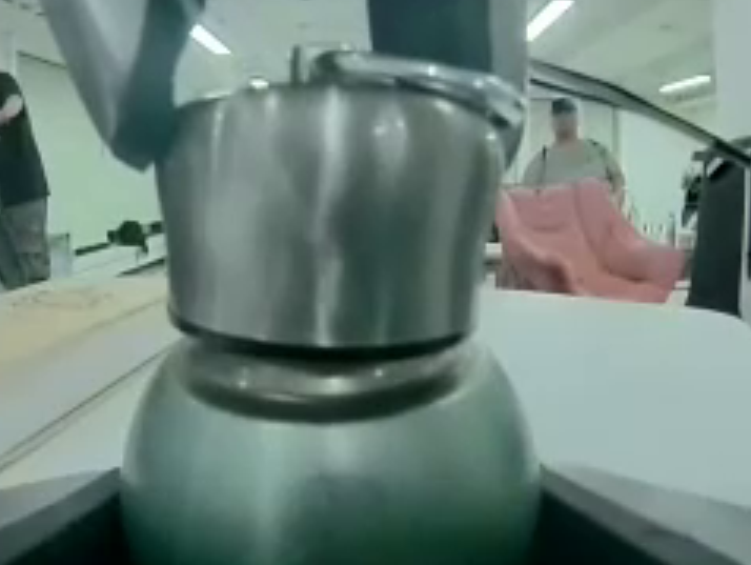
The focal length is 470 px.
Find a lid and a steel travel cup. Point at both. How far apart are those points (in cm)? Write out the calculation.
Lid: pixel (339, 184), depth: about 6.3 cm
Steel travel cup: pixel (332, 516), depth: about 6.4 cm
Difference across the image: about 4.8 cm
Depth difference = 6.4 - 6.3 = 0.1 cm
Total distance = sqrt(difference across the image^2 + depth difference^2) = sqrt(4.8^2 + 0.1^2) = 4.8 cm
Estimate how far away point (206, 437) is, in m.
0.072
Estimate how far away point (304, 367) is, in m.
0.070
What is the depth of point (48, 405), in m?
0.222
